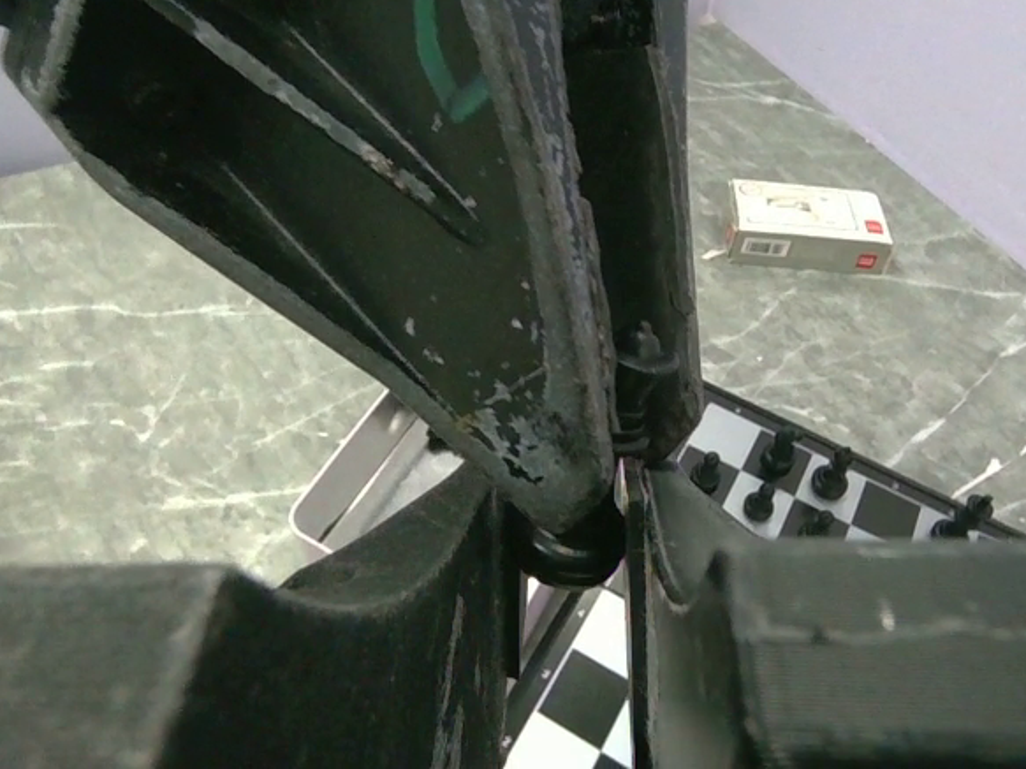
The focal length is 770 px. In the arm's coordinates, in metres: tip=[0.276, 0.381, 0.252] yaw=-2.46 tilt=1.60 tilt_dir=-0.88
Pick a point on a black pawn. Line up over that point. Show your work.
Black pawn: pixel (829, 479)
Spot straight below the gripper: (582, 439)
Error right in the image ≈ 0.146 m
Error up in the image ≈ 0.131 m, after correcting for the viewing angle (in raw pixels, the point is below the landing spot)
Image right, in the arm's axes = (cos(yaw), sin(yaw)) = (cos(-2.46), sin(-2.46)) = (-0.777, -0.630)
Image up, in the arm's axes = (-sin(yaw), cos(yaw)) = (0.630, -0.777)
Move = error right * image right + error up * image up = 0.146 * (-0.777, -0.630) + 0.131 * (0.630, -0.777) = (-0.031, -0.194) m
Goal = tip + move = (0.276, 0.381) + (-0.031, -0.194) = (0.245, 0.187) m
Distance to move = sqrt((-0.031)^2 + (-0.194)^2) = 0.196 m
Lined up before the move (within 0.02 m)? 0.196 >= 0.02, so no
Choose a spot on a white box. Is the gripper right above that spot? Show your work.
White box: pixel (798, 224)
Spot straight below the gripper: (582, 439)
Error right in the image ≈ 0.156 m
Error up in the image ≈ 0.328 m
Image right, in the arm's axes = (cos(yaw), sin(yaw)) = (cos(-2.46), sin(-2.46)) = (-0.777, -0.630)
Image up, in the arm's axes = (-sin(yaw), cos(yaw)) = (0.630, -0.777)
Move = error right * image right + error up * image up = 0.156 * (-0.777, -0.630) + 0.328 * (0.630, -0.777) = (0.085, -0.353) m
Goal = tip + move = (0.276, 0.381) + (0.085, -0.353) = (0.361, 0.028) m
Distance to move = sqrt(0.085^2 + (-0.353)^2) = 0.363 m
Lined up (within 0.02 m)? 0.363 >= 0.02, so no
